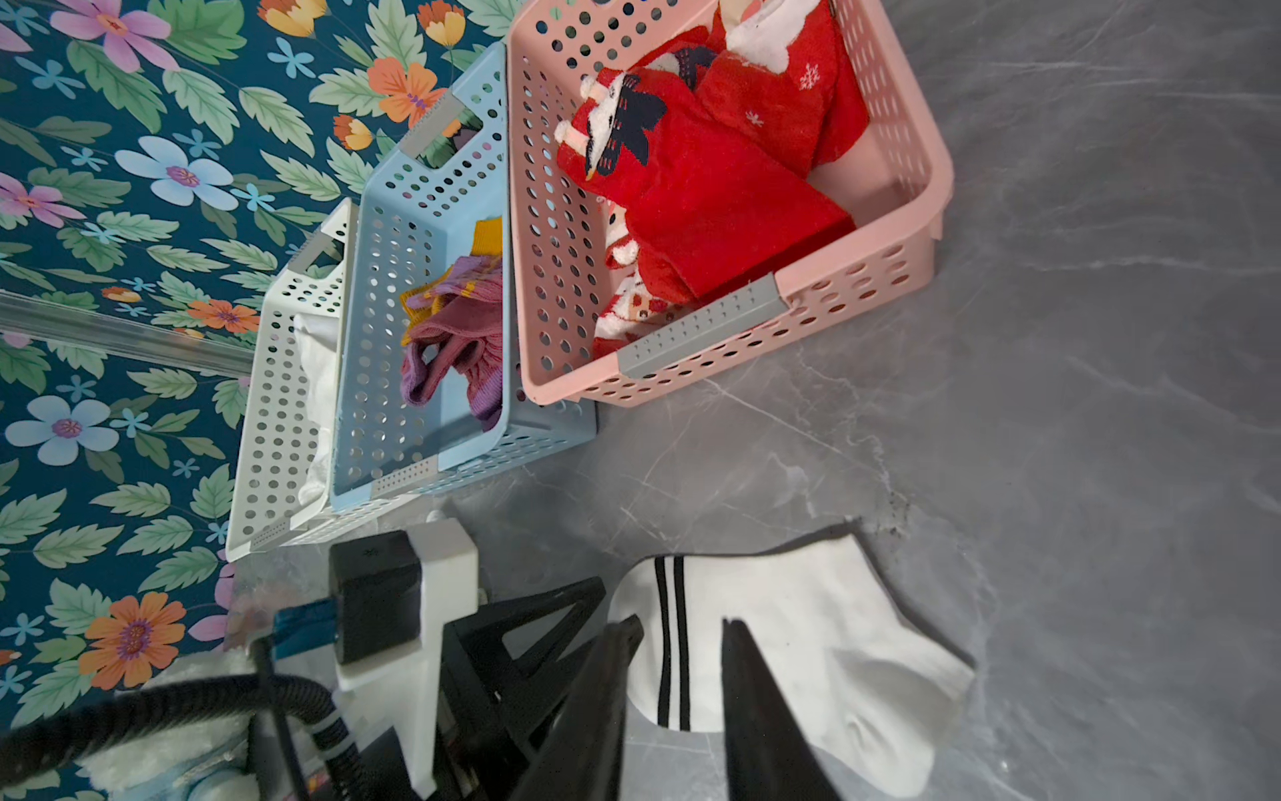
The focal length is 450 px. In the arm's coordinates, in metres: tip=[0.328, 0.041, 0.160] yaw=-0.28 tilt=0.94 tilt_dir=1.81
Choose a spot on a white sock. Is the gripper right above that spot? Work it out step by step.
White sock: pixel (874, 685)
Going straight down, the gripper lands at: (841, 593)
Offset right in the picture ~ 0.009 m
Offset up in the picture ~ -0.035 m
Picture right, in the arm's axes = (cos(yaw), sin(yaw)) = (cos(-0.28), sin(-0.28)) = (0.961, -0.276)
Picture up, in the arm's axes = (-sin(yaw), cos(yaw)) = (0.276, 0.961)
Move = offset right * picture right + offset up * picture up = 0.009 * (0.961, -0.276) + (-0.035) * (0.276, 0.961) = (-0.001, -0.036) m
New position = tip + move = (0.328, 0.041) + (-0.001, -0.036) = (0.327, 0.005) m
Distance to move = sqrt((-0.001)**2 + (-0.036)**2) = 0.036 m
Lined up (within 0.02 m)? 0.036 >= 0.02, so no
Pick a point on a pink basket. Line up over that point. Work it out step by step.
Pink basket: pixel (571, 37)
Going straight down, the gripper lands at: (841, 593)
Offset right in the picture ~ -0.147 m
Offset up in the picture ~ 0.372 m
Picture right, in the arm's axes = (cos(yaw), sin(yaw)) = (cos(-0.28), sin(-0.28)) = (0.961, -0.276)
Picture up, in the arm's axes = (-sin(yaw), cos(yaw)) = (0.276, 0.961)
Move = offset right * picture right + offset up * picture up = -0.147 * (0.961, -0.276) + 0.372 * (0.276, 0.961) = (-0.039, 0.398) m
New position = tip + move = (0.328, 0.041) + (-0.039, 0.398) = (0.289, 0.439) m
Distance to move = sqrt((-0.039)**2 + 0.398**2) = 0.400 m
Lined up to begin with (within 0.02 m)? 0.400 >= 0.02, so no
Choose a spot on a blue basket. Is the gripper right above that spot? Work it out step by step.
Blue basket: pixel (402, 448)
Going straight down, the gripper lands at: (841, 593)
Offset right in the picture ~ -0.347 m
Offset up in the picture ~ 0.091 m
Picture right, in the arm's axes = (cos(yaw), sin(yaw)) = (cos(-0.28), sin(-0.28)) = (0.961, -0.276)
Picture up, in the arm's axes = (-sin(yaw), cos(yaw)) = (0.276, 0.961)
Move = offset right * picture right + offset up * picture up = -0.347 * (0.961, -0.276) + 0.091 * (0.276, 0.961) = (-0.308, 0.183) m
New position = tip + move = (0.328, 0.041) + (-0.308, 0.183) = (0.020, 0.224) m
Distance to move = sqrt((-0.308)**2 + 0.183**2) = 0.358 m
Lined up (within 0.02 m)? 0.358 >= 0.02, so no
